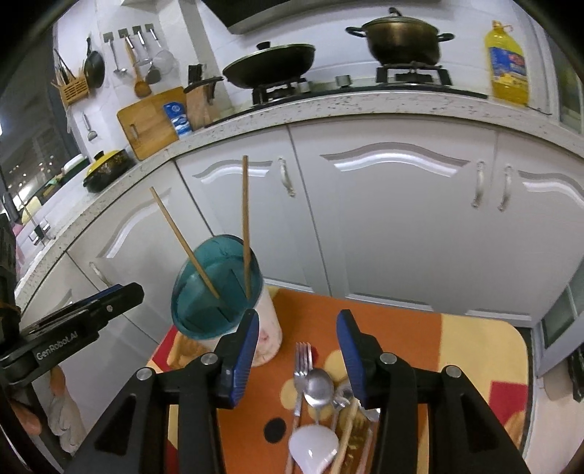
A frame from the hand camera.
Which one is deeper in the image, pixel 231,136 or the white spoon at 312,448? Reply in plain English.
Pixel 231,136 is farther.
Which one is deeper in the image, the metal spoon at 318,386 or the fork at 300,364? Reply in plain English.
The fork is farther.
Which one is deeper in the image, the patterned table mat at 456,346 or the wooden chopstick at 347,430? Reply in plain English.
The patterned table mat is farther.
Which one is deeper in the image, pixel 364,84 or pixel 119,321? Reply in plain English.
Pixel 364,84 is farther.
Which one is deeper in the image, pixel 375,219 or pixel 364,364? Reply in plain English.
Pixel 375,219 is farther.
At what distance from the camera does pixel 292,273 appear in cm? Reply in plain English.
Estimated at 82.7 cm.
